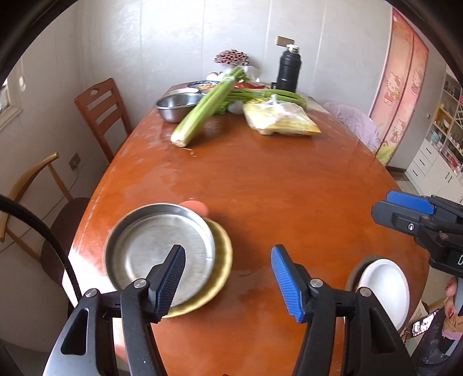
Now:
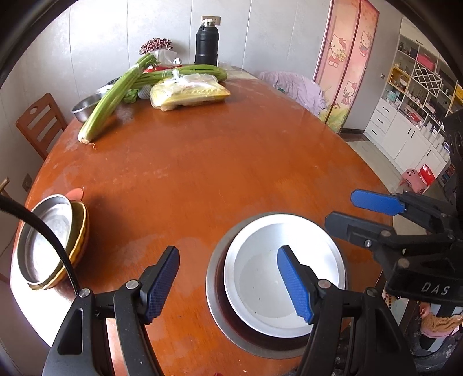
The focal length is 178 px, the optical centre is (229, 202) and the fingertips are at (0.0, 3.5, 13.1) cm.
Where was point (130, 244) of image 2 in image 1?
[264, 269]
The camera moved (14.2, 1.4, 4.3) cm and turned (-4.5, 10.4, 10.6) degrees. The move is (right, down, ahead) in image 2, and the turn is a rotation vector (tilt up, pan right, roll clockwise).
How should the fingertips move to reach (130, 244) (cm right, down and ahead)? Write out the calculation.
Match in image 1: (264, 269)
Lens distortion: too large to triangulate
Depth by eye ≈ 19.3 cm
Right of the camera ≈ -12.4 cm
Down from the camera ≈ 5.3 cm
From the fingertips = (right, down, depth) - fingertips = (-12.4, 5.3, 19.3) - (0.0, 3.5, 13.1) = (-12.4, 1.8, 6.2) cm
Between the fingers? no
